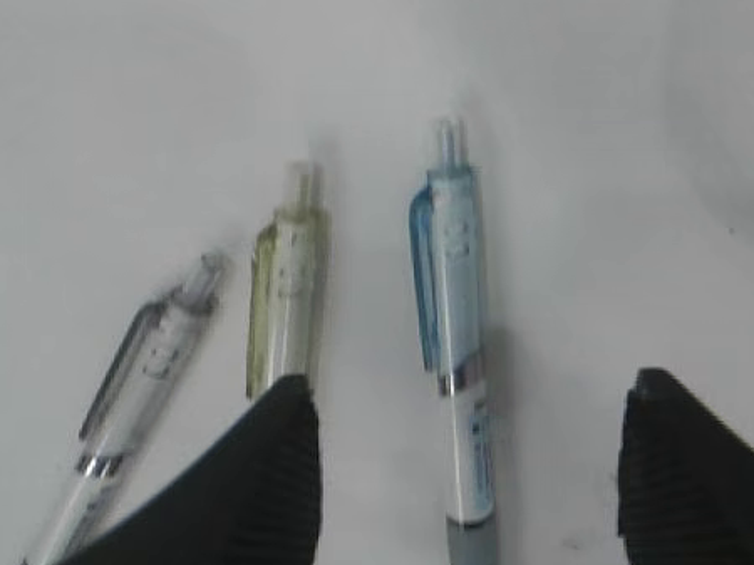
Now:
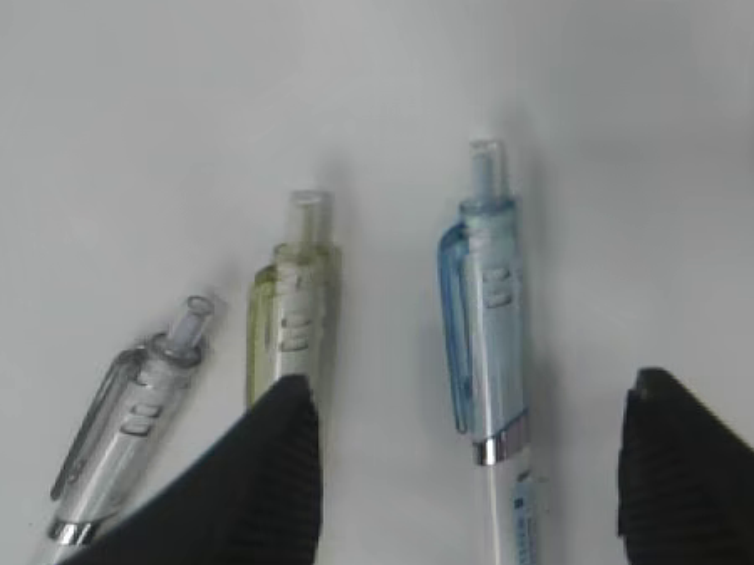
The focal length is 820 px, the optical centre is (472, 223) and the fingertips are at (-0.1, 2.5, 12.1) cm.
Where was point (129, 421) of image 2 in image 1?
[150, 364]
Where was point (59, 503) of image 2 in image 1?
[85, 444]
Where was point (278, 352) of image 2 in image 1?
[277, 298]
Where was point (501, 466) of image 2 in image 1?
[461, 396]
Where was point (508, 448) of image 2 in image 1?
[467, 380]
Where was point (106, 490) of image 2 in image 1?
[128, 428]
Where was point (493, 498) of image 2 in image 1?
[454, 425]
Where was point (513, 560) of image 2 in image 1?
[471, 480]
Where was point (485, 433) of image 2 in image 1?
[447, 368]
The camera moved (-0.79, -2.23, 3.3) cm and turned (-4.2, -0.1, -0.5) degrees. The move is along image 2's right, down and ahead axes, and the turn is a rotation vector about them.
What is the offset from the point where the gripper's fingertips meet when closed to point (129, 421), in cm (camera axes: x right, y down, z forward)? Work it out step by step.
In image 1: (150, 364)
Lens distortion: small
With the camera's turn undone = (150, 364) rotated by (4.2, 0.1, 0.5) degrees = (154, 300)
Disparity in y = 300 - 421 = -121 px
Pixels from centre = 300 - 223 = 77 px
Depth = (focal length * move down - pixels from centre * move ahead) / disparity = (820 * (-2.23) - 77 * 3.3) / (-121) = (-1828.6 - 254.1) / (-121) = -2082.7 / (-121) = 17.2 cm
Right of the camera = (x - centre x) * depth / focal length = (129 - 472) * 17.2 / 820 = -7.2 cm
Down from the camera = (y - centre y) * depth / focal length = (421 - 223) * 17.2 / 820 = 4.2 cm
Offset = (right, down, depth) - fingertips = (-7.2, 4.2, 17.2) - (-0.1, 2.5, 12.1) = (-7.1, 1.7, 5.1) cm
Would closing now pinch that exact spot? no
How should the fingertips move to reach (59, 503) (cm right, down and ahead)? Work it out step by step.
In image 1: (85, 444)
Lens distortion: small
With the camera's turn undone = (85, 444) rotated by (4.2, 0.1, 0.5) degrees = (92, 377)
Disparity in y = 377 - 503 = -126 px
Pixels from centre = 377 - 223 = 154 px
Depth = (focal length * move down - pixels from centre * move ahead) / disparity = (820 * (-2.23) - 154 * 3.3) / (-126) = (-1828.6 - 508.2) / (-126) = -2336.8 / (-126) = 18.5 cm
Right of the camera = (x - centre x) * depth / focal length = (59 - 472) * 18.5 / 820 = -9.3 cm
Down from the camera = (y - centre y) * depth / focal length = (503 - 223) * 18.5 / 820 = 6.3 cm
Offset = (right, down, depth) - fingertips = (-9.3, 6.3, 18.5) - (-0.1, 2.5, 12.1) = (-9.2, 3.8, 6.4) cm
Would closing now pinch that exact spot? no
